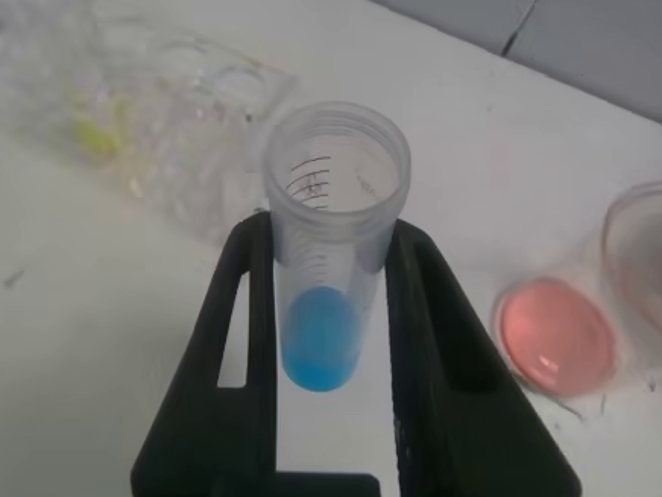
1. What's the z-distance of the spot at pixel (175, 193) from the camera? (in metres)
It's roughly 0.306 metres from the lens.
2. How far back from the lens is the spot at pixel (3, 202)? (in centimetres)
Roughly 28.8 centimetres from the viewpoint.
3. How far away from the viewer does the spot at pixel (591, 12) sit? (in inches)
Roughly 14.2 inches.
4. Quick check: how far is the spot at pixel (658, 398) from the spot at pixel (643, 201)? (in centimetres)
Just about 14.0 centimetres.
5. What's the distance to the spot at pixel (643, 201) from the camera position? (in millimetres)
Around 364 millimetres.
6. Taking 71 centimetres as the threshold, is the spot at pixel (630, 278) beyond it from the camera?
no
